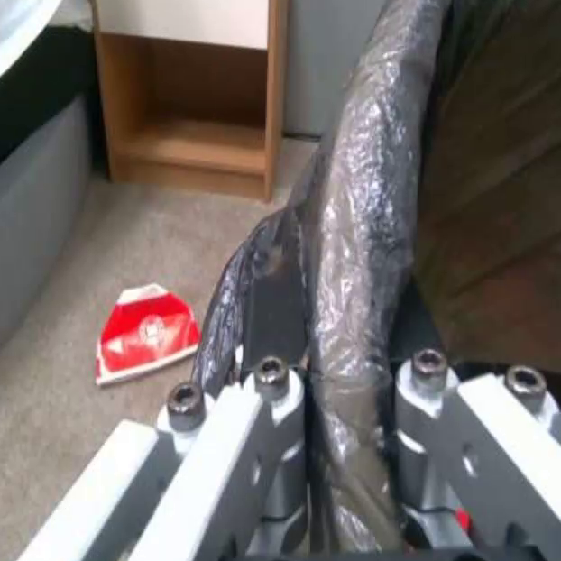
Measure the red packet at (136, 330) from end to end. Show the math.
Real size ≈ 14.5 cm
Edge pixels: (98, 343), (191, 312)
Size in the image = sqrt((191 - 98)^2 + (343 - 312)^2) = 98 px
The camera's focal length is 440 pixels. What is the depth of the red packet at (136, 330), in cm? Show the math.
Depth = focal length * real size / size in the image = 440 * 14.5 / 98 = 65.1 cm
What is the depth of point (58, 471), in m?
0.556
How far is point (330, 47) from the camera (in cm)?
121.1
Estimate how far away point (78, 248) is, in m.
0.878
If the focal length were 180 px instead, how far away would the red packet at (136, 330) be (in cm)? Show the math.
Depth = focal length * real size / size in the image = 180 * 14.5 / 98 = 26.6 cm
